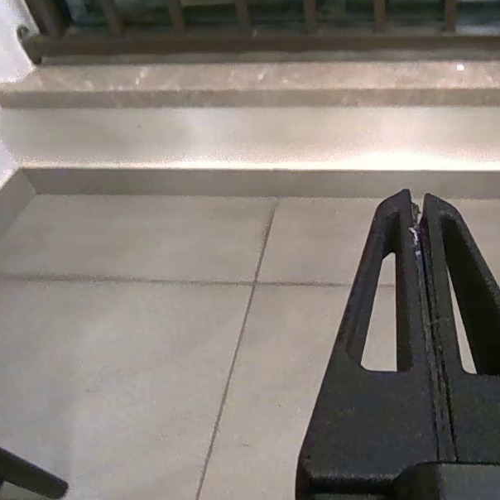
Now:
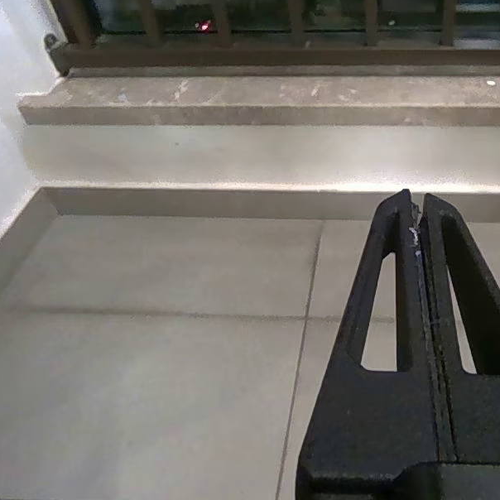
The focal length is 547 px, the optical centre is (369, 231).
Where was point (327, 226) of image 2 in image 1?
[281, 202]
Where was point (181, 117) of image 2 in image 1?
[141, 100]
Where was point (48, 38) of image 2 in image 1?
[20, 29]
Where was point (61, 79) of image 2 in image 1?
[34, 67]
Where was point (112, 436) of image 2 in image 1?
[73, 384]
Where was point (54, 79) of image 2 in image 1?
[27, 67]
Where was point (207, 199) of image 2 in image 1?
[170, 178]
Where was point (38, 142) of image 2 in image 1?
[14, 126]
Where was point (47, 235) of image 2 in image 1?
[25, 212]
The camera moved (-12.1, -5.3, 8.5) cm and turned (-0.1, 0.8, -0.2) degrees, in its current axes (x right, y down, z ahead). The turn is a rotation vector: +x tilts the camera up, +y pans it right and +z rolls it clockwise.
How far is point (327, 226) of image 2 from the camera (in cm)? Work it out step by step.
Match in image 1: (281, 202)
Lens distortion: small
Without the rotation = (281, 202) rotated by (0.1, -0.8, 0.2) degrees = (273, 201)
Parallax in x = 273 - 327 = -54 px
Pixels from centre = 273 - 369 = -96 px
Depth = (focal length * move right - pixels from centre * move ahead) / parallax = (547 * (-12.1) - (-96) * 8.5) / (-54) = (-6618.7 - (-816)) / (-54) = -5802.7 / (-54) = 107.5 cm
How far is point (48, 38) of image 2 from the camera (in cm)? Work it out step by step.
Match in image 1: (20, 29)
Lens distortion: small
Without the rotation = (20, 29) rotated by (0.1, -0.8, 0.2) degrees = (10, 25)
Parallax in x = 10 - 48 = -38 px
Pixels from centre = 10 - 369 = -359 px
Depth = (focal length * move right - pixels from centre * move ahead) / parallax = (547 * (-12.1) - (-359) * 8.5) / (-38) = (-6618.7 - (-3051.5)) / (-38) = -3567.2 / (-38) = 93.9 cm
